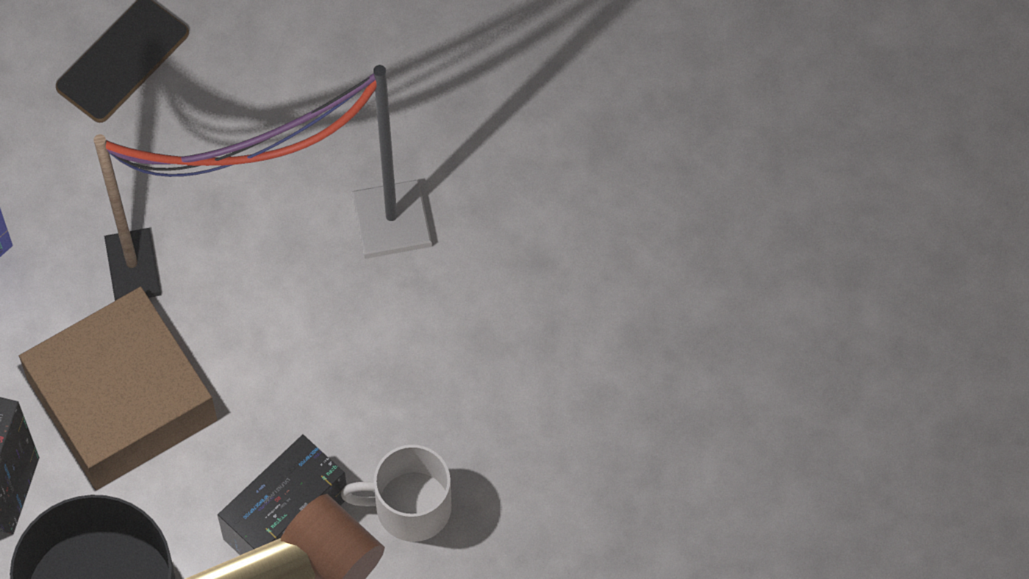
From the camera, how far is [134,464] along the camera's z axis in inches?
140.09

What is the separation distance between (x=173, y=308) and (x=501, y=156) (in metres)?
0.413

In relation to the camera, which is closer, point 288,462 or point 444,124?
point 288,462

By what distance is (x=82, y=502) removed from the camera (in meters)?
3.465

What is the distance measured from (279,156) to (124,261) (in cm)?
28.1

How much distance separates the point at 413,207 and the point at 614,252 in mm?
232

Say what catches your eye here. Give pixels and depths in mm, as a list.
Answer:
- box (118,388): 3531 mm
- phone (122,59): 3764 mm

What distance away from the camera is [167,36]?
377.6 centimetres

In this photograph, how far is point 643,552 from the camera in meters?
3.532

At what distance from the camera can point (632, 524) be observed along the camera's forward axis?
3.545m

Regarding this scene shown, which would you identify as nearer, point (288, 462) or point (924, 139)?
point (288, 462)

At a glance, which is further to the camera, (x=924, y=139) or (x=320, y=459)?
(x=924, y=139)

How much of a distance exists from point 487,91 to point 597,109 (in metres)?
0.129

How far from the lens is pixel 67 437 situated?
139.09 inches

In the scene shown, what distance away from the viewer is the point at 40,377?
353.6 cm

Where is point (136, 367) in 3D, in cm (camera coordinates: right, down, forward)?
(-41.1, 8.4, 354.1)

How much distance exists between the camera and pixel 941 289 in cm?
365.7

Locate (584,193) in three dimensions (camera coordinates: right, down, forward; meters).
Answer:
(0.080, -0.109, 3.704)
